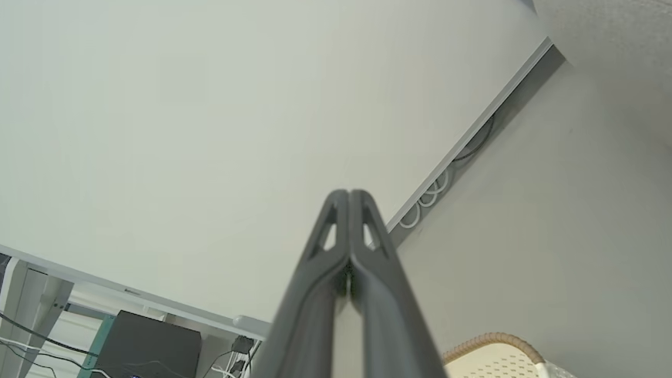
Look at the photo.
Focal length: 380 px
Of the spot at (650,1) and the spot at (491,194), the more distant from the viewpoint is the spot at (491,194).
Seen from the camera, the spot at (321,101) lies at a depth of 67.5 centimetres.
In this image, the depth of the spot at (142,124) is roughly 66.8 centimetres.
